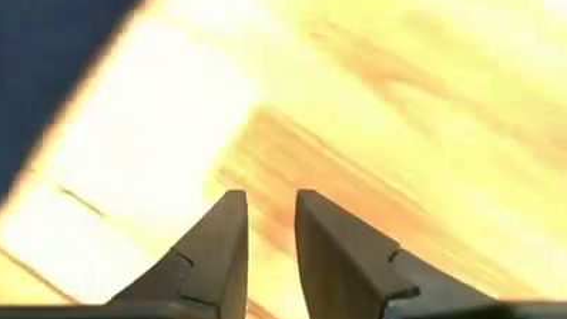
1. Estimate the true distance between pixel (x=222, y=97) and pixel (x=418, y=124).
4.7 centimetres
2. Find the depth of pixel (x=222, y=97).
11.7 centimetres
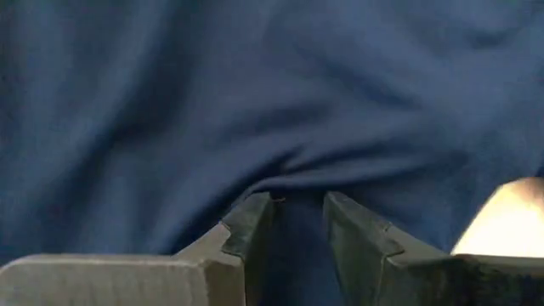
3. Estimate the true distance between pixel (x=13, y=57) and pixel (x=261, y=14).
8.9 centimetres
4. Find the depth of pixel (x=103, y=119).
9.9 centimetres
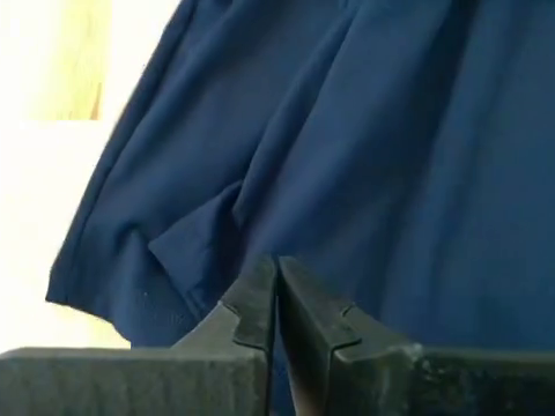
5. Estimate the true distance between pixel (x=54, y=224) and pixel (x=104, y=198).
2.8 centimetres
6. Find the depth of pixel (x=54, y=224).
16.1 centimetres
